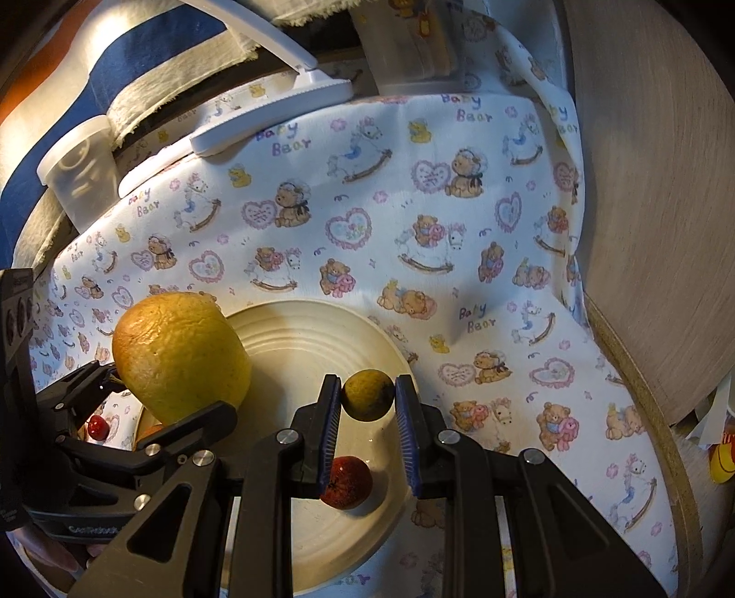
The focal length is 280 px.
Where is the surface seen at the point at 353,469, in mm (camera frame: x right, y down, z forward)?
(-7, 71, 112)

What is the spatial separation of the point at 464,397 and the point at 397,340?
0.252 feet

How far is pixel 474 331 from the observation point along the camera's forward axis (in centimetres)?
22.4

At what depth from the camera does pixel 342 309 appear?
0.607 ft

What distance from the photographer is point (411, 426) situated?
8.6cm

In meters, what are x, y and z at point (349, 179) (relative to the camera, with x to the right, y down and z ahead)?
(-0.013, -0.094, 0.187)

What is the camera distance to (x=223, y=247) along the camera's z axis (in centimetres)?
21.0

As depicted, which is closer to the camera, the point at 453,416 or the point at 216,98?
the point at 453,416

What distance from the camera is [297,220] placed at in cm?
20.5

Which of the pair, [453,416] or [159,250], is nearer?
[453,416]

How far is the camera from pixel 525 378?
6.70 inches

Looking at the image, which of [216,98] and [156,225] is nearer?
[156,225]

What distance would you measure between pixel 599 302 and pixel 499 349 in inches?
4.06

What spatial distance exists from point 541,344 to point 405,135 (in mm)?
188

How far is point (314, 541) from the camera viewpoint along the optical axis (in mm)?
104

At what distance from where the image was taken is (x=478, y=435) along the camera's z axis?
14.5 cm

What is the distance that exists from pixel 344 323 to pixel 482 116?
0.588 feet
